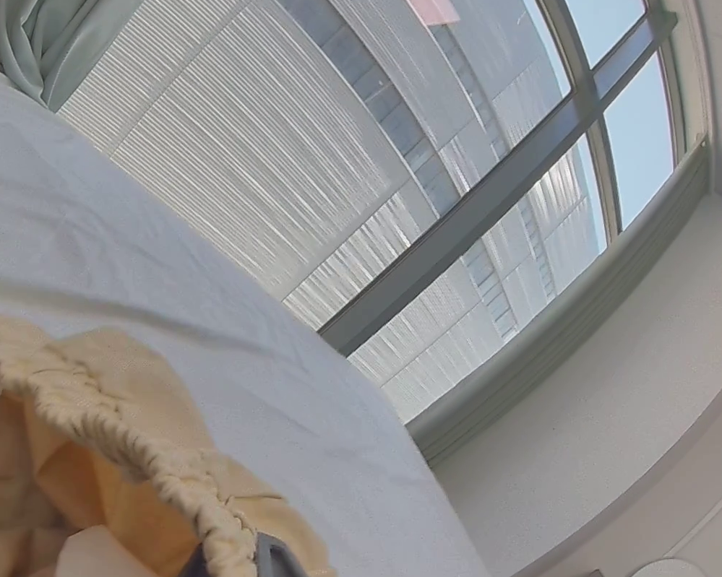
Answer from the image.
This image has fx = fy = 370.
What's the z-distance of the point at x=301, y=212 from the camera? It's roughly 132.4 cm from the lens.
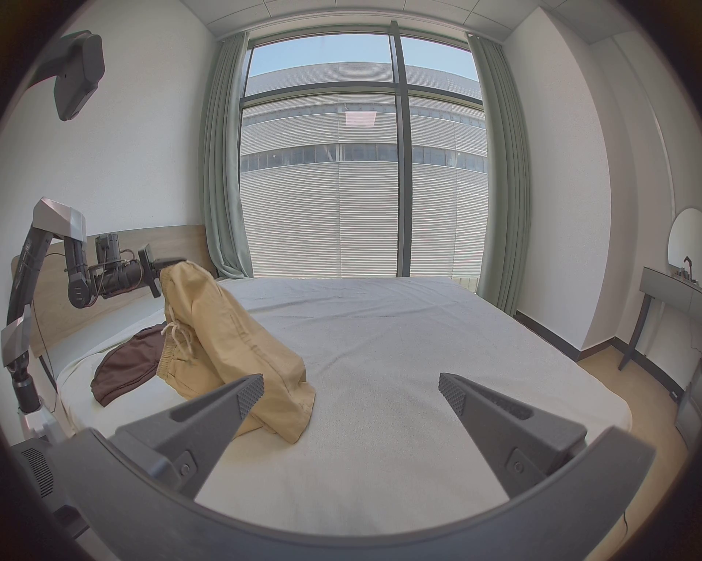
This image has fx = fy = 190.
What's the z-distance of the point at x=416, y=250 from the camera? It's roughly 149.5 cm from the lens.
